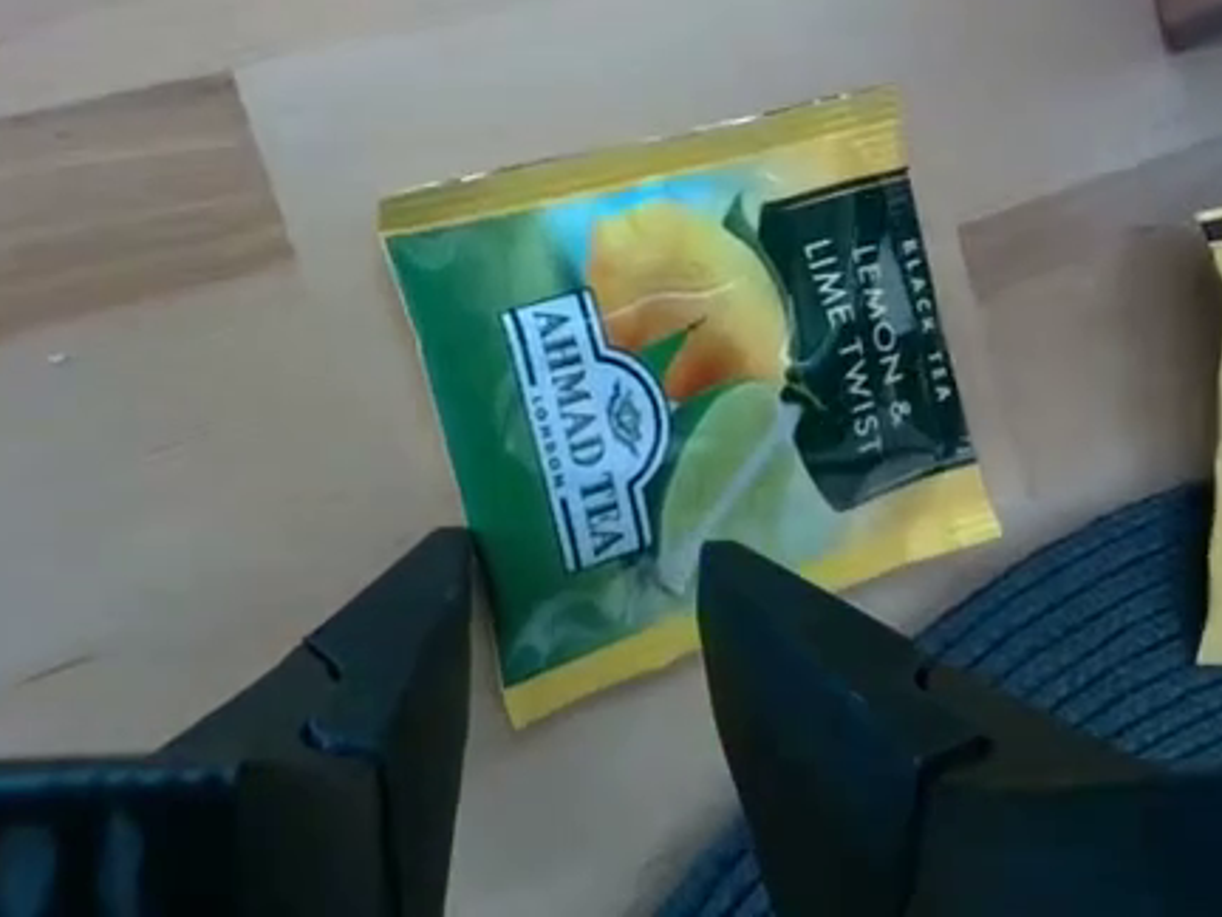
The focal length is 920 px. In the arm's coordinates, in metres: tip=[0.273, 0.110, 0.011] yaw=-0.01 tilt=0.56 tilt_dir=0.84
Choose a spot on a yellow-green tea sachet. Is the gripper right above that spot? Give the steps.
Yellow-green tea sachet: pixel (691, 437)
Where the gripper would land: (582, 572)
Error right in the picture ≈ 0.015 m
Error up in the picture ≈ 0.016 m
Picture right, in the arm's axes = (cos(yaw), sin(yaw)) = (cos(-0.01), sin(-0.01)) = (1.000, -0.010)
Picture up, in the arm's axes = (-sin(yaw), cos(yaw)) = (0.010, 1.000)
Move = error right × picture right + error up × picture up = 0.015 × (1.000, -0.010) + 0.016 × (0.010, 1.000) = (0.015, 0.016) m
Target = tip + move = (0.273, 0.110) + (0.015, 0.016) = (0.288, 0.126) m
Length of the move = √(0.015² + 0.016²) = 0.022 m
Lined up (within 0.02 m)? 0.022 ≥ 0.02, so no
